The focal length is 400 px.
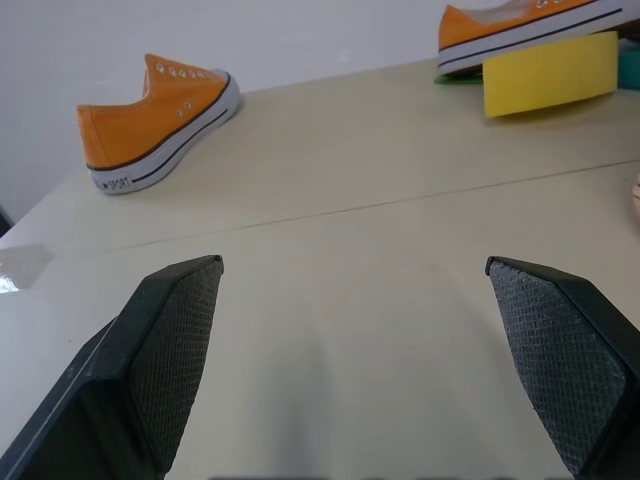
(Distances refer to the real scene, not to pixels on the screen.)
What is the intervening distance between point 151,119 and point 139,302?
13.84 inches

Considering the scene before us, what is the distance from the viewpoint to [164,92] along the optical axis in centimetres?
39.6

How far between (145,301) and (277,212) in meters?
0.218

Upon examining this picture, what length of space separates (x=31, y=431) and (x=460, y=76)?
50.2cm

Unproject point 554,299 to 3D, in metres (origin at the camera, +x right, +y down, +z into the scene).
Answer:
(0.044, 0.011, 0.073)

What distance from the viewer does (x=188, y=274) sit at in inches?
3.15

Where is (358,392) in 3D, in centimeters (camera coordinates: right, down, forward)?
(1.5, 5.9, 15.3)

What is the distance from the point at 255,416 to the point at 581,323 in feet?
0.398

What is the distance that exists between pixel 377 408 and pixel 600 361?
0.098m

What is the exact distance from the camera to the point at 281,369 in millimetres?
167

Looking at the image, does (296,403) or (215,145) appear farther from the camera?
(215,145)

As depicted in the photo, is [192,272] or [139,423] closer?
[139,423]

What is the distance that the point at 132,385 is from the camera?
0.189 ft

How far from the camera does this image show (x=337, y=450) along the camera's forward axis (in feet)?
0.448

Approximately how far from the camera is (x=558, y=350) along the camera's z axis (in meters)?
0.072

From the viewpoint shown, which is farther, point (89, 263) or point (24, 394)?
point (89, 263)

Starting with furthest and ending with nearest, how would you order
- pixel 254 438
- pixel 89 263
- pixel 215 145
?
pixel 215 145
pixel 89 263
pixel 254 438

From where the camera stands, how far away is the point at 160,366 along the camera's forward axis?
2.60 inches

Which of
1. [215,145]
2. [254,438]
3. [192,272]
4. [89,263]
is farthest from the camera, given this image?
[215,145]

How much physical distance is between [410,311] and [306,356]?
5.2cm

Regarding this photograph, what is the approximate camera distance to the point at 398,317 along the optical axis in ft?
0.591

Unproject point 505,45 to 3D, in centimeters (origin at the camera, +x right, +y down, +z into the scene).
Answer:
(18.1, -19.1, 38.2)

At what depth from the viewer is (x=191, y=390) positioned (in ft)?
0.264
